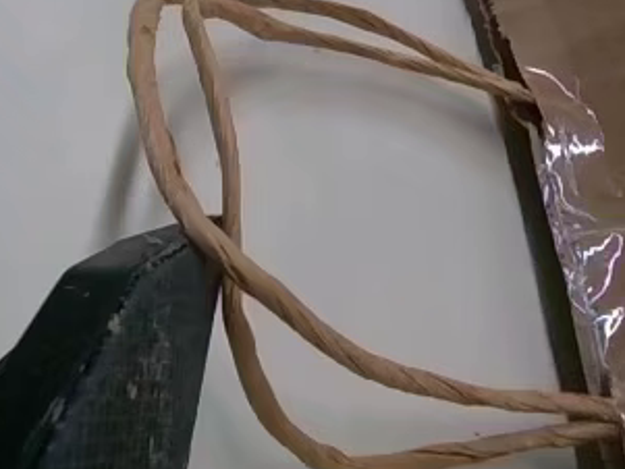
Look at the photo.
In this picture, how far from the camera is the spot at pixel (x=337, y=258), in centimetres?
15.2 centimetres

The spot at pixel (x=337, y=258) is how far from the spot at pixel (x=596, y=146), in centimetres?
6.2 centimetres

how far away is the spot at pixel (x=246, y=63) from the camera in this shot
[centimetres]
17.0 centimetres

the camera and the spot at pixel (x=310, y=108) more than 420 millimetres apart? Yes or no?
No

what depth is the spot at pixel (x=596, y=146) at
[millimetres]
167 millimetres

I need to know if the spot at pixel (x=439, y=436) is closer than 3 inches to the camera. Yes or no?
No

